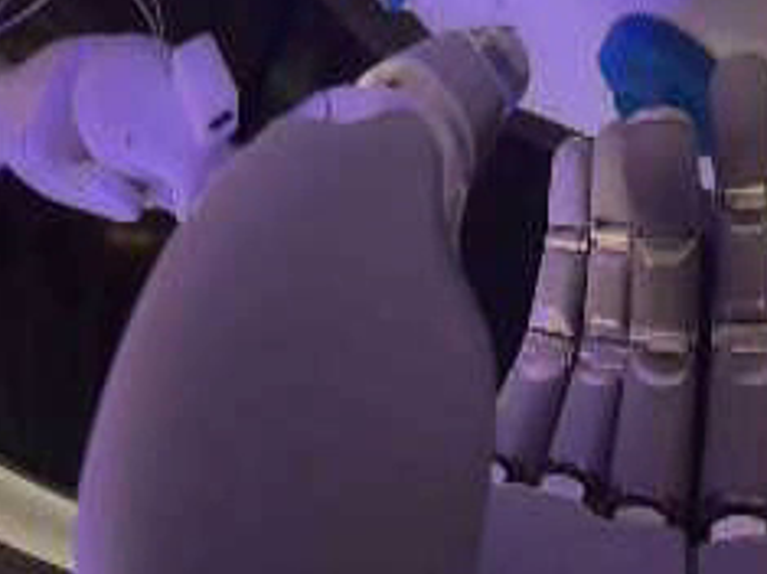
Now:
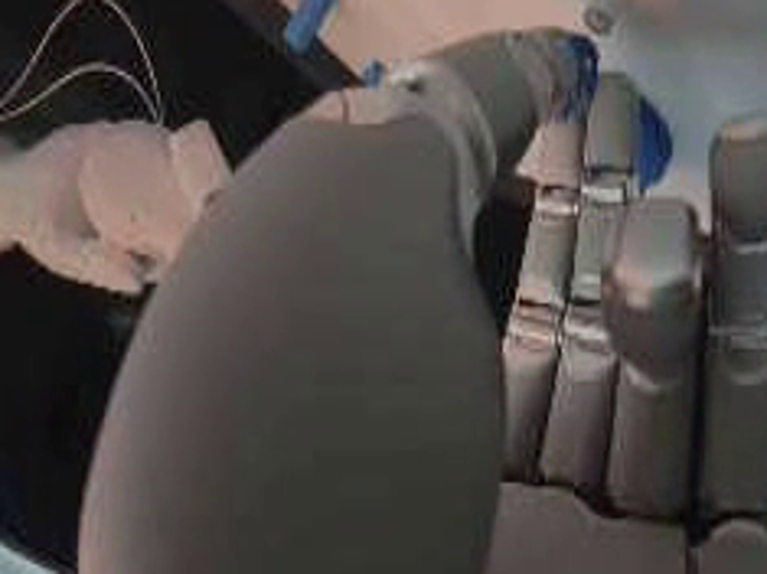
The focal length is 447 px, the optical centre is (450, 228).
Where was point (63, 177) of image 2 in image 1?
[56, 96]
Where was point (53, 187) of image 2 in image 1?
[45, 107]
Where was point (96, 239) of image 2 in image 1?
[90, 163]
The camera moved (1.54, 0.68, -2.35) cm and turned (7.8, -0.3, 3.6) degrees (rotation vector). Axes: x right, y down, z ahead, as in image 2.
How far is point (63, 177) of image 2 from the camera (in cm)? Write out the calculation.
Match in image 1: (56, 96)
Lens distortion: too large to triangulate
Estimated depth ≈ 26.6 cm
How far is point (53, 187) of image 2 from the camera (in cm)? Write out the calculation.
Match in image 1: (45, 107)
Lens distortion: too large to triangulate
Estimated depth ≈ 26.6 cm
